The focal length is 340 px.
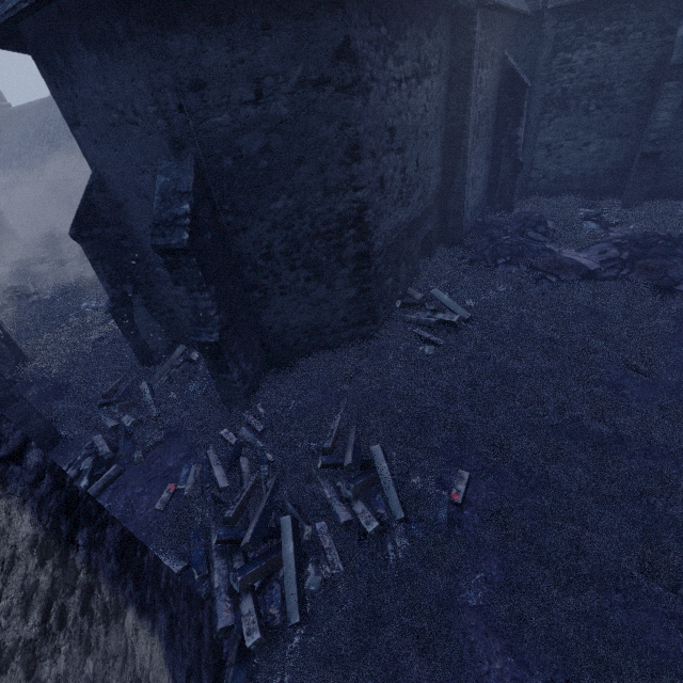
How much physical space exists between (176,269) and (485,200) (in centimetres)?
1353

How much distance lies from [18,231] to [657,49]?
4042 cm

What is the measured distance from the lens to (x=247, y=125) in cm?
582

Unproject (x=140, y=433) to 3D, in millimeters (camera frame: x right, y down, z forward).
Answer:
(-4379, 2009, 7434)

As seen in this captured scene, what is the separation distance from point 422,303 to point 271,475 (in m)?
6.04

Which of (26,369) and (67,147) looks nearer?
(26,369)

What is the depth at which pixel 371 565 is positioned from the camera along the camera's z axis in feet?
15.3

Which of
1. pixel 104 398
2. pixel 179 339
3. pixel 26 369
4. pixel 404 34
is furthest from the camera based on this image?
pixel 26 369

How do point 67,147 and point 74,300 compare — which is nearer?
point 74,300

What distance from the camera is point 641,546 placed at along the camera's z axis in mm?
4656

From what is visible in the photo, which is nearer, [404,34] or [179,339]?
[404,34]

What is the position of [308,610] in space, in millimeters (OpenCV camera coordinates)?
(-427, 3535, 4480)

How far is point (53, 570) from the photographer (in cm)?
235

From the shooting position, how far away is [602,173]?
47.2 feet

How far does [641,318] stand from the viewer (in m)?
8.03

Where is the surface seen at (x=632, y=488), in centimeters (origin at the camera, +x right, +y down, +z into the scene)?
(434, 219, 509)

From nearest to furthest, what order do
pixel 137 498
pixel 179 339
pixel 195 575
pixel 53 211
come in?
pixel 195 575
pixel 137 498
pixel 179 339
pixel 53 211

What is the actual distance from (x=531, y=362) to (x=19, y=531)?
26.9 ft

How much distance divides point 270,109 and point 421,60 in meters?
4.75

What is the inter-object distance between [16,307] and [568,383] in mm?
19539

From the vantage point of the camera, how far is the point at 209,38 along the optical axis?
16.8 feet

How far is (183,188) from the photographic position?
5.72 meters

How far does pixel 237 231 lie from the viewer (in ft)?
21.9
